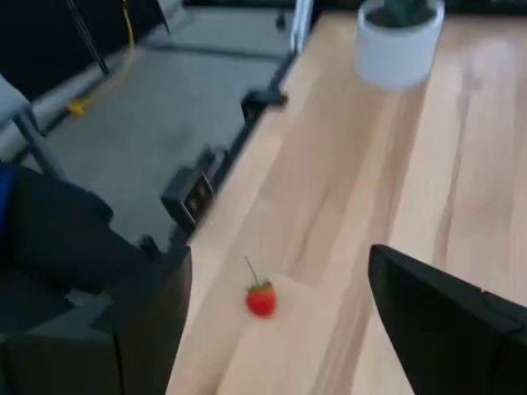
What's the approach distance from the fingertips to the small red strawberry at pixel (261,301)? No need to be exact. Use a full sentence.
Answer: Measured along the approach axis, the fingertips are short of the small red strawberry at pixel (261,301) by 16 centimetres.
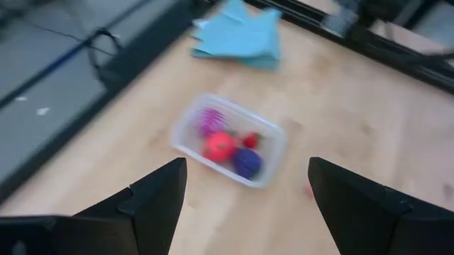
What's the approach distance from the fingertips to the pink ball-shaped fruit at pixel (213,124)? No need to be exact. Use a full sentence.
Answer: Measured along the approach axis, the fingertips are short of the pink ball-shaped fruit at pixel (213,124) by 29 centimetres.
